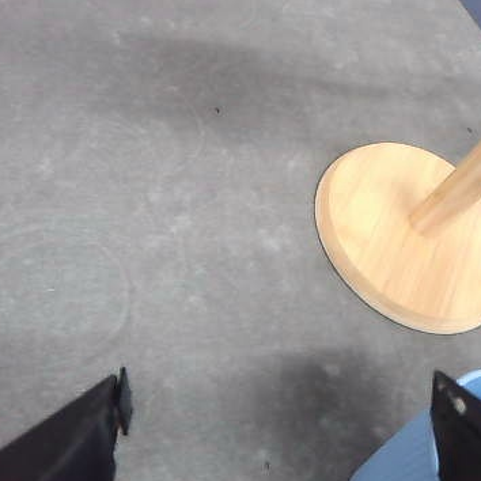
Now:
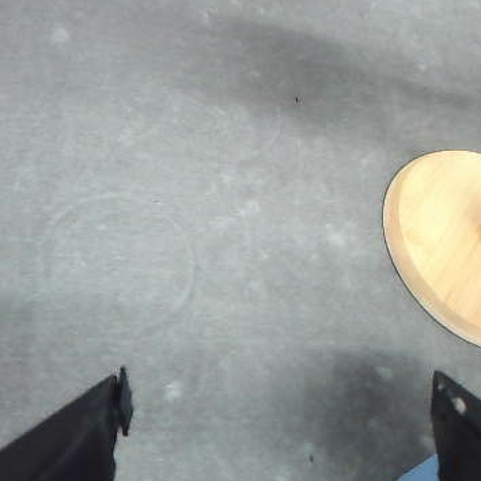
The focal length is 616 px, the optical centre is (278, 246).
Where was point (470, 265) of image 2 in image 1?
[404, 253]
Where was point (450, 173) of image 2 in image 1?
[376, 166]
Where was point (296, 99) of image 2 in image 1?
[217, 110]
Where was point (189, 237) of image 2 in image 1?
[121, 260]
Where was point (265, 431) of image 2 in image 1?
[218, 444]
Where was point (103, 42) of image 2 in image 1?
[12, 73]
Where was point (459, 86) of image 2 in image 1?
[377, 80]
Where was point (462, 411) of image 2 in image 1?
on the gripper
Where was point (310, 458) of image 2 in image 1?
[266, 465]
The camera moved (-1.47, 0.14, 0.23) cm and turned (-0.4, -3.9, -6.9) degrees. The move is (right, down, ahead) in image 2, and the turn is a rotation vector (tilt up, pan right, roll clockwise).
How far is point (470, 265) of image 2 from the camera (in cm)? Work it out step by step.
Match in image 1: (404, 253)
Lens distortion: small
Corrected for the turn = (404, 253) rotated by (0.4, 3.9, 6.9) degrees = (447, 267)
Shift in x = 447 − 470 = -23 px
Pixels from centre = 447 − 278 = 169 px
Depth = (focal length × move right − pixels from centre × move ahead) ÷ shift = (616 × (-1.47) − 169 × 0.23) ÷ (-23) = (-905.52 − 38.87) ÷ (-23) = -944.39 ÷ (-23) = 41.1 cm
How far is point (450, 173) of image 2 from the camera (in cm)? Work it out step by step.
Match in image 1: (376, 166)
Lens distortion: small
Corrected for the turn = (376, 166) rotated by (0.4, 3.9, 6.9) degrees = (429, 176)
Shift in x = 429 − 450 = -21 px
Pixels from centre = 429 − 278 = 151 px
Depth = (focal length × move right − pixels from centre × move ahead) ÷ shift = (616 × (-1.47) − 151 × 0.23) ÷ (-21) = (-905.52 − 34.73) ÷ (-21) = -940.25 ÷ (-21) = 44.8 cm
